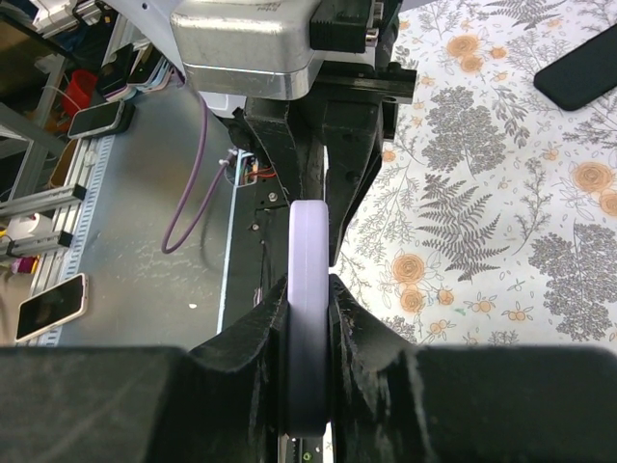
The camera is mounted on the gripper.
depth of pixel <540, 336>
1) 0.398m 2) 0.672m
1)
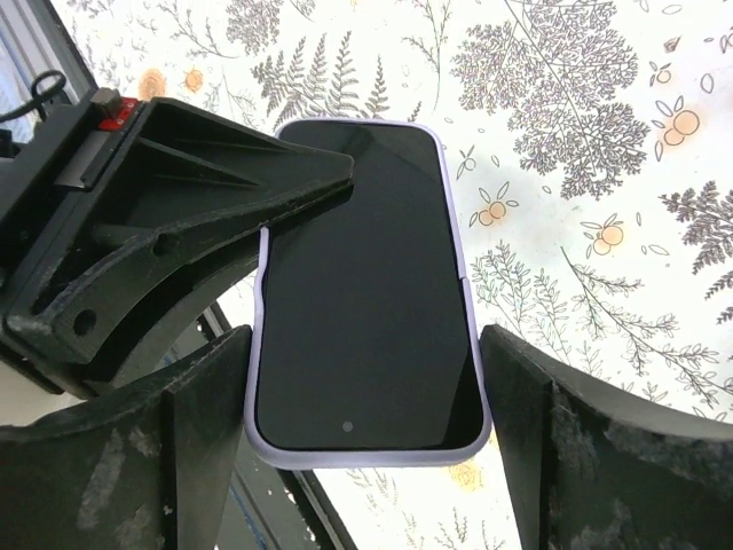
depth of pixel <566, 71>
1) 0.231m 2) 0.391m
1)
